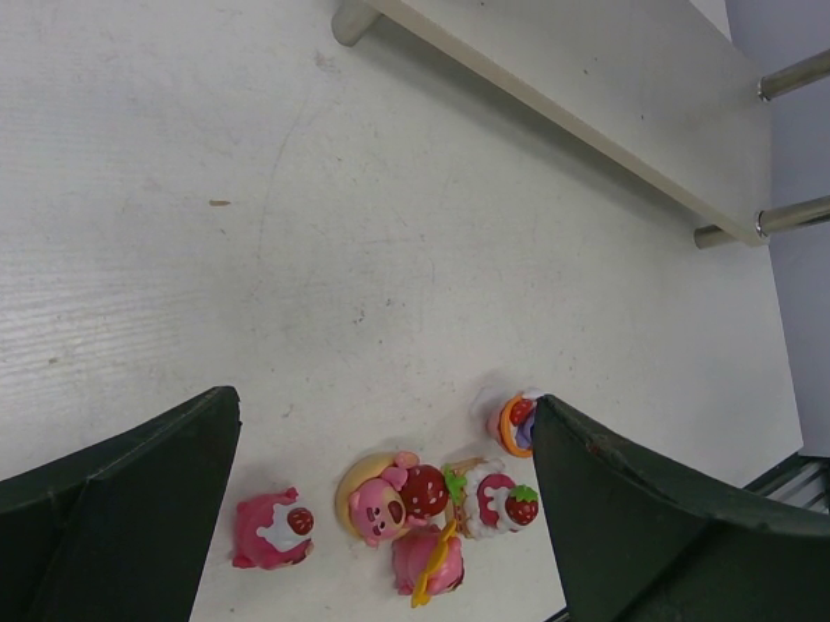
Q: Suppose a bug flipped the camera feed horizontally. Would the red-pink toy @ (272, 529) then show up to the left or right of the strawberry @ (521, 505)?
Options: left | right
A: right
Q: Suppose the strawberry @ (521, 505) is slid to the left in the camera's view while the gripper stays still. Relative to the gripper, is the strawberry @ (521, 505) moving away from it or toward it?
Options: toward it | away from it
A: toward it
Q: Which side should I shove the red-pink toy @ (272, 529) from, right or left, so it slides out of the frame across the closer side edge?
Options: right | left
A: right
